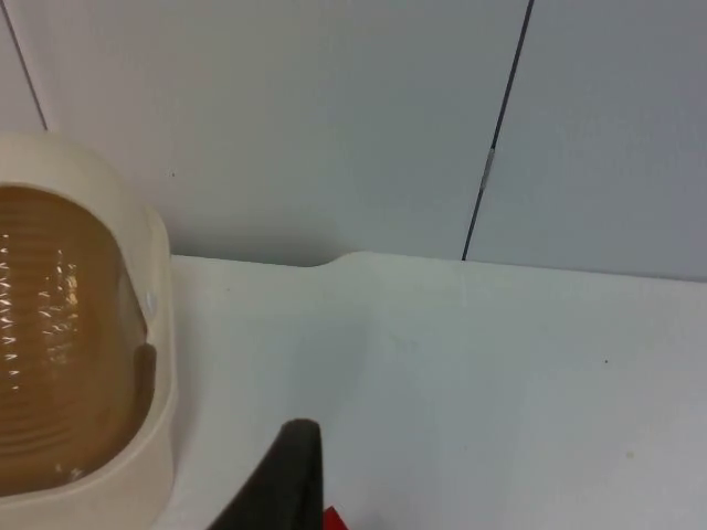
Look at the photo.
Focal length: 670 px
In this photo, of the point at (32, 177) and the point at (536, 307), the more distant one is the point at (536, 307).
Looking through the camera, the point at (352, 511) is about 51.5 cm away.
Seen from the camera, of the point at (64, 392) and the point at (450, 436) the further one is the point at (450, 436).
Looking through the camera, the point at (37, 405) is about 37.3 cm away.
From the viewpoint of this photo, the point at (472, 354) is 62.3 cm away.
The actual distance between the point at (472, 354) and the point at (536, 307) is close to 9.4 cm.
